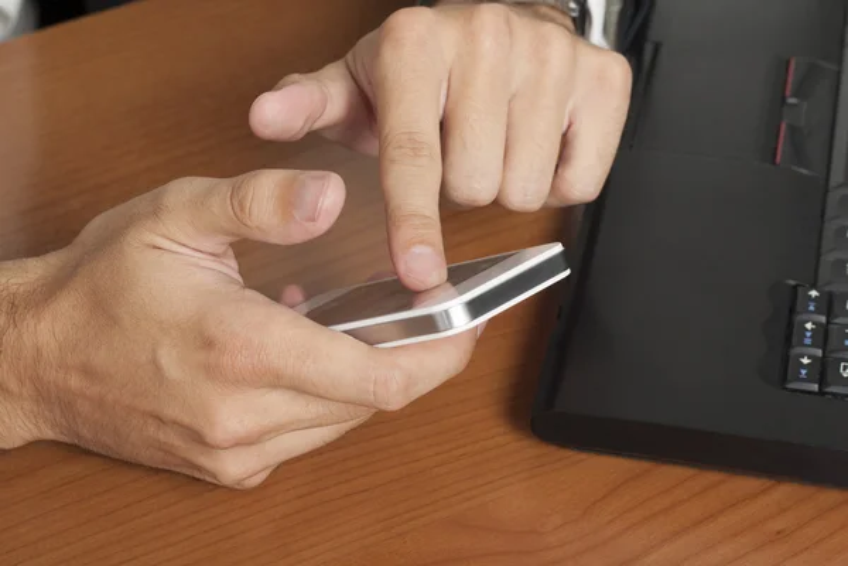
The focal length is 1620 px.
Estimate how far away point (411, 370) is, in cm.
59.7
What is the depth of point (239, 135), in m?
0.79
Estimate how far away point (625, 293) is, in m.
0.66
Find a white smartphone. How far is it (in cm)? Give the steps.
Location: (438, 303)
Edges: (308, 317), (568, 269)
Span in pixels = sqrt((568 - 308)**2 + (317 - 269)**2) = 264 px
Physical span ~ 9.3 cm
Depth = focal length * physical span / span in pixels = 1620 * 9.3 / 264 = 57.1 cm
